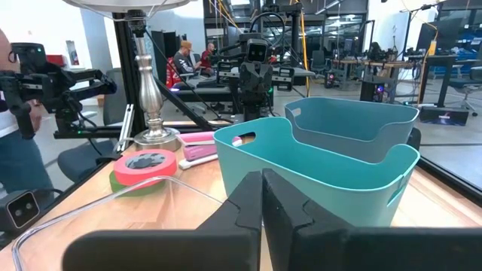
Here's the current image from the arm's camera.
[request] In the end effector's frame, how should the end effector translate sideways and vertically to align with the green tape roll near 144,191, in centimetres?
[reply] Left: 18.8 centimetres and down: 20.2 centimetres
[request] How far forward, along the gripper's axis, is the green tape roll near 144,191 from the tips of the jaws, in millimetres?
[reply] Around 297 millimetres
